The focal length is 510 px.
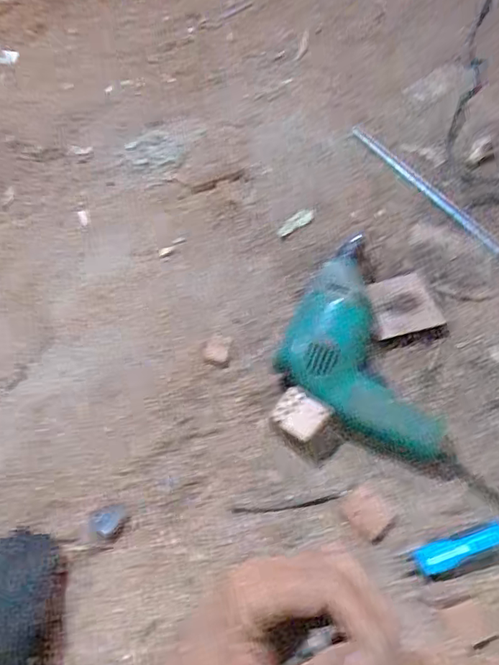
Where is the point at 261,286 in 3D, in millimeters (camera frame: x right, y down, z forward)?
(15, -58, 645)

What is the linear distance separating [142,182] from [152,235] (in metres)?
0.148

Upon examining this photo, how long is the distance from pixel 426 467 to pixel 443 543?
73 millimetres

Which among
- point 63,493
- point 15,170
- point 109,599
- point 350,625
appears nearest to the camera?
point 350,625

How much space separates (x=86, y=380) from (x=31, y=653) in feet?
0.859

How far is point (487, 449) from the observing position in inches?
19.48

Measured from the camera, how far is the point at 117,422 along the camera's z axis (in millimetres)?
543

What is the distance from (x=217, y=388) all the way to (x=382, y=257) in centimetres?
27.8

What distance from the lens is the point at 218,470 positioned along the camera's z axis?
49.9cm

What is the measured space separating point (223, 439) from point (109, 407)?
13.3 centimetres

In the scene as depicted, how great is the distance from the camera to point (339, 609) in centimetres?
22.1

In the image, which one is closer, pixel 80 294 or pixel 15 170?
pixel 80 294

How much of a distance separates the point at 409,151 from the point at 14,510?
704 millimetres

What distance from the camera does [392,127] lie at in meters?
0.821

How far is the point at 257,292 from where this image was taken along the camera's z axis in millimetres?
638

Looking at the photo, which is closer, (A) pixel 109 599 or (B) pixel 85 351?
(A) pixel 109 599

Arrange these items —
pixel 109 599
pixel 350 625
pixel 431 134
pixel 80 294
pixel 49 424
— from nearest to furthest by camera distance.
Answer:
pixel 350 625, pixel 109 599, pixel 49 424, pixel 80 294, pixel 431 134

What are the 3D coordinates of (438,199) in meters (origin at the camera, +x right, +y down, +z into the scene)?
(0.263, -0.186, 0.711)

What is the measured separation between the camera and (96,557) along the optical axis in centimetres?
46.2

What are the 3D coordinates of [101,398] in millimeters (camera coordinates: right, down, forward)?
(-164, 73, 561)

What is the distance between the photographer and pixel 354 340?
530 mm

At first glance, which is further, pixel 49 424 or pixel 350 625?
pixel 49 424

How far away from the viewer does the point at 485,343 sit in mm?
566
